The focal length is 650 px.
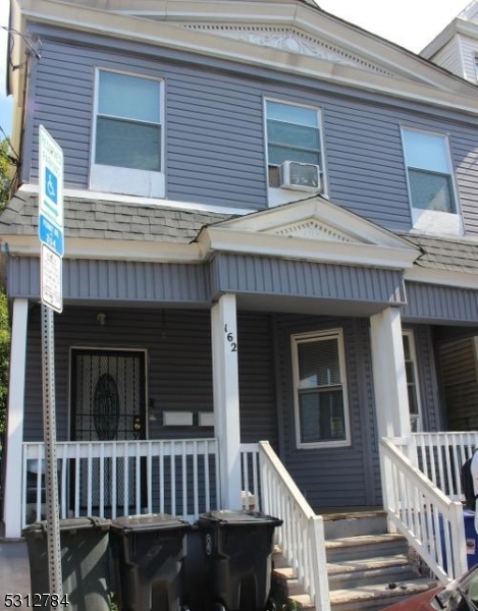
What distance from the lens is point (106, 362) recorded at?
28.0ft

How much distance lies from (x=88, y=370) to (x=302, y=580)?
4118mm

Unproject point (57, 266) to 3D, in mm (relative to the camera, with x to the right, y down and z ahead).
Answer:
(-924, -200, 3287)

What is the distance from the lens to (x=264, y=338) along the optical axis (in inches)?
364

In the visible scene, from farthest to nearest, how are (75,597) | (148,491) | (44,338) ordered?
(148,491) > (75,597) > (44,338)

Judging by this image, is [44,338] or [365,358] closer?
[44,338]

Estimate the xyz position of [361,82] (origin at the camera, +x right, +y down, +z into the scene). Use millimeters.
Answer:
(1826, -3325, 9641)

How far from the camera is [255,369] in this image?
9.12 meters

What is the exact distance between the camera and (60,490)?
6.72m

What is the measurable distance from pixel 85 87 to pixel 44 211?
217 inches

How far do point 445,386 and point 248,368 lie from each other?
3.75 meters

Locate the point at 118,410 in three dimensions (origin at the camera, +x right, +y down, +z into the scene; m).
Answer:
(-1.57, 1.37, 8.41)

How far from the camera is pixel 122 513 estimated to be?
26.2 feet

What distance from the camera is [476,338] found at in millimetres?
10016

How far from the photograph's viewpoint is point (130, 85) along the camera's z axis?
8445 mm

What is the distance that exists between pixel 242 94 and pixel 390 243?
10.0 feet

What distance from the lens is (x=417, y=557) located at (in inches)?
250

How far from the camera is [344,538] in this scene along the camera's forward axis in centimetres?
657

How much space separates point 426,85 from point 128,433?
6.92 metres

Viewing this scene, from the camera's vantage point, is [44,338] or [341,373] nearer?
[44,338]

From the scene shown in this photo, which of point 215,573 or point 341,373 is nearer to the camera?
point 215,573

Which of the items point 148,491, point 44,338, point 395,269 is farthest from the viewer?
point 395,269

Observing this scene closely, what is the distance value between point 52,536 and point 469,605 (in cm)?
212
